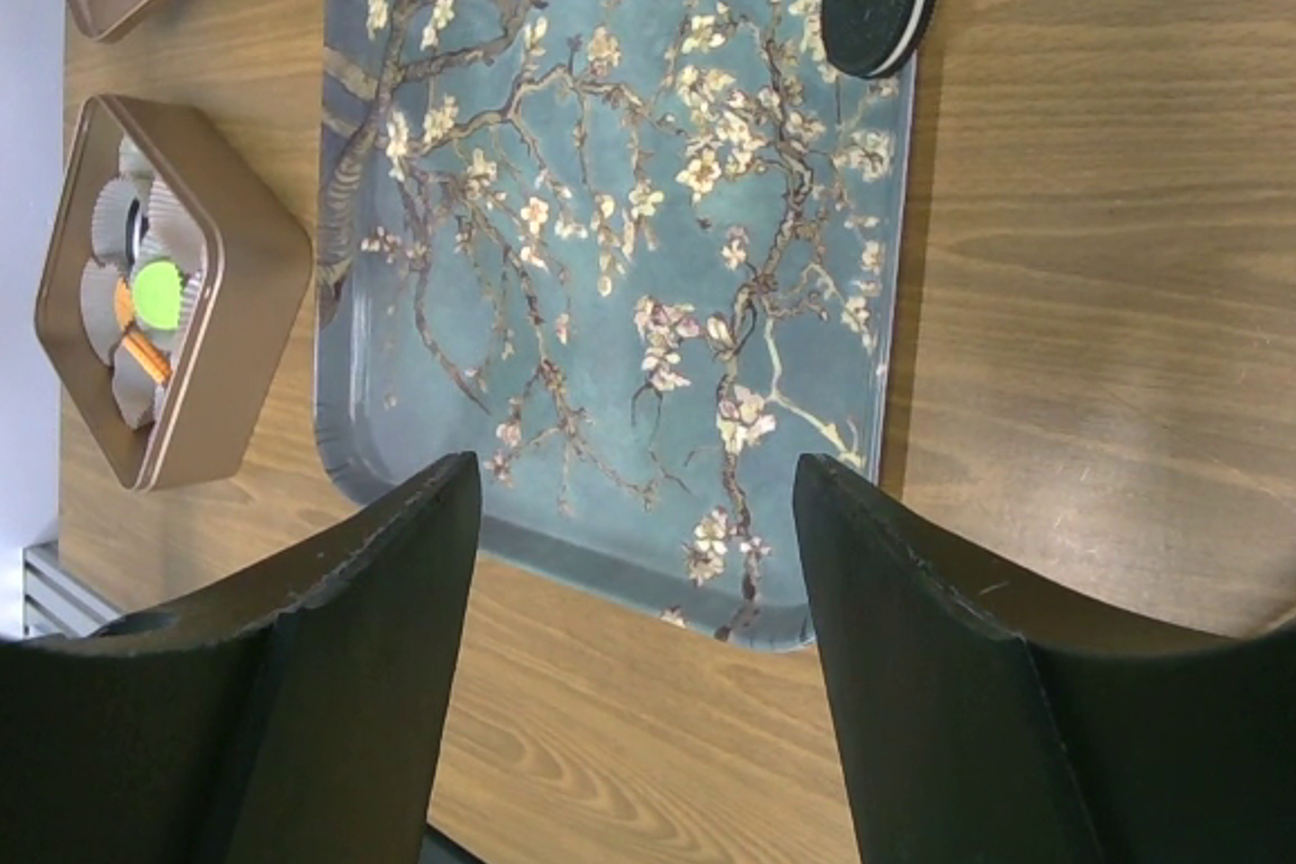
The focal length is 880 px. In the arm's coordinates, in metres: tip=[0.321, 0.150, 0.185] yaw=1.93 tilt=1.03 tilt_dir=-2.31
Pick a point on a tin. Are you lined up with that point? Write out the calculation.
Tin: at (248, 279)
Going straight down, the gripper lands at: (949, 382)
Error right in the picture: about -0.352 m
Error up in the picture: about 0.045 m
Picture right, in the arm's axes = (cos(yaw), sin(yaw)) = (cos(1.93), sin(1.93)) = (-0.352, 0.936)
Picture up, in the arm's axes = (-sin(yaw), cos(yaw)) = (-0.936, -0.352)
Move = error right * picture right + error up * picture up = -0.352 * (-0.352, 0.936) + 0.045 * (-0.936, -0.352) = (0.082, -0.345) m
Goal = tip + move = (0.321, 0.150) + (0.082, -0.345) = (0.403, -0.195) m
Length of the move = sqrt(0.082^2 + (-0.345)^2) = 0.355 m
Lined up (within 0.02 m)? 0.355 >= 0.02, so no
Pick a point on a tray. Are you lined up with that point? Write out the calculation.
Tray: at (585, 245)
Going straight down, the gripper lands at: (949, 382)
Error right in the picture: about -0.146 m
Error up in the picture: about 0.052 m
Picture right, in the arm's axes = (cos(yaw), sin(yaw)) = (cos(1.93), sin(1.93)) = (-0.352, 0.936)
Picture up, in the arm's axes = (-sin(yaw), cos(yaw)) = (-0.936, -0.352)
Move = error right * picture right + error up * picture up = -0.146 * (-0.352, 0.936) + 0.052 * (-0.936, -0.352) = (0.003, -0.155) m
Goal = tip + move = (0.321, 0.150) + (0.003, -0.155) = (0.324, -0.005) m
Length of the move = sqrt(0.003^2 + (-0.155)^2) = 0.155 m
Lined up (within 0.02 m)? 0.155 >= 0.02, so no
